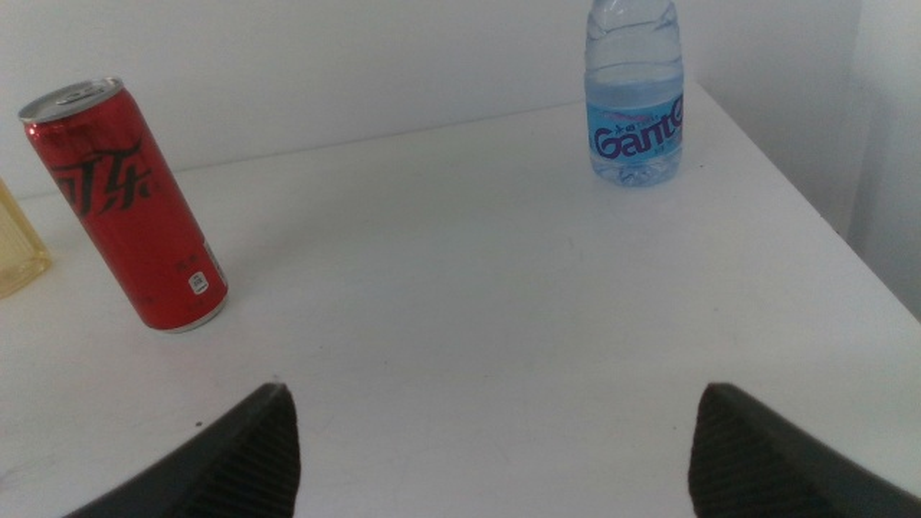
The bottle at x=635, y=66 is located 0.353 m from the end effector's fingertips.
The lateral correction needed for the red can at x=88, y=131 is to the left.
In the wrist camera image, the vertical offset of the red can at x=88, y=131 from the gripper's pointing line is 0.014 m up.
The camera is separated from the red can at x=88, y=131 by 0.341 m.
